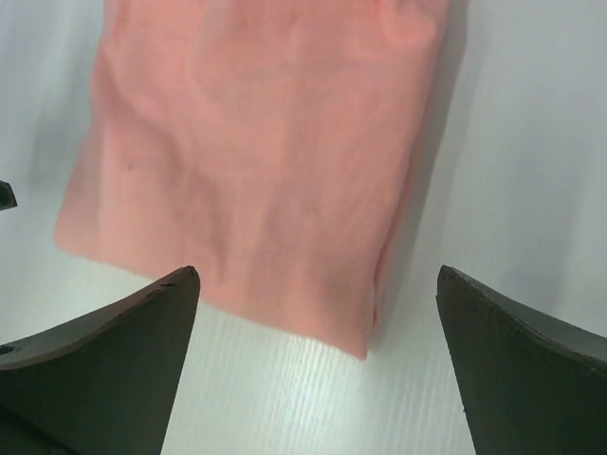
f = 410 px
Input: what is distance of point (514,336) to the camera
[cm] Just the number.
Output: 8.8
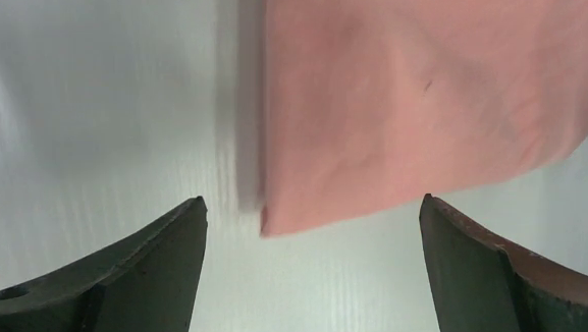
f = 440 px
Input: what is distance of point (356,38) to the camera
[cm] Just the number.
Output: 19.9
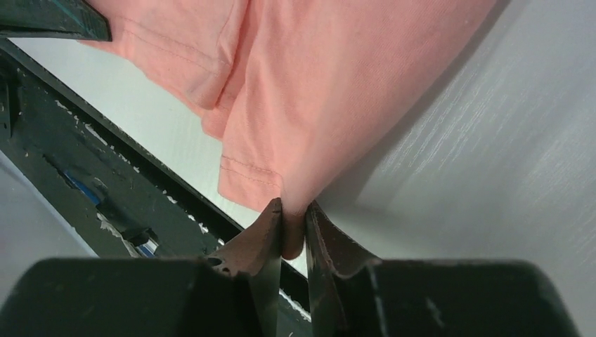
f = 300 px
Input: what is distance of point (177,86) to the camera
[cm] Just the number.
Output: 17.3
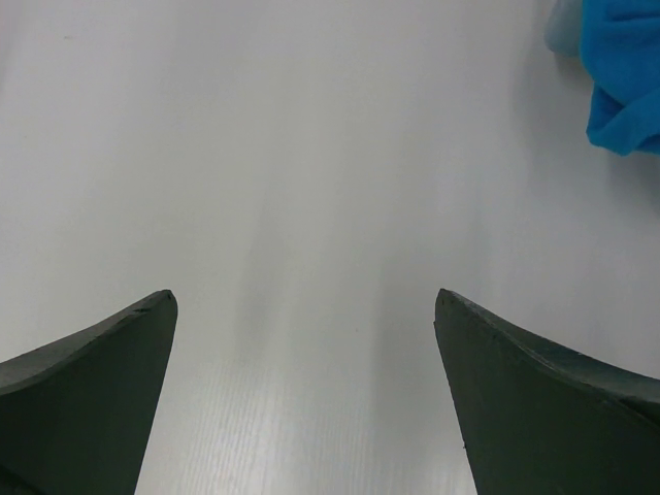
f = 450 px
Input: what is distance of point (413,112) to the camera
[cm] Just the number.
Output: 32.6
